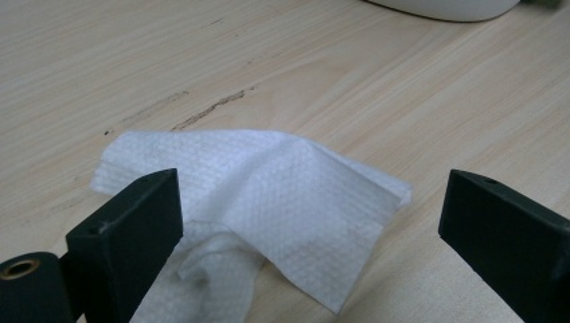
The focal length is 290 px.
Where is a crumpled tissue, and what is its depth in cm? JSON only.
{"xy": [269, 209], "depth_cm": 13.4}
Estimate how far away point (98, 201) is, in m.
0.155
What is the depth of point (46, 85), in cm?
20.4
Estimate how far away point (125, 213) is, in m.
0.068
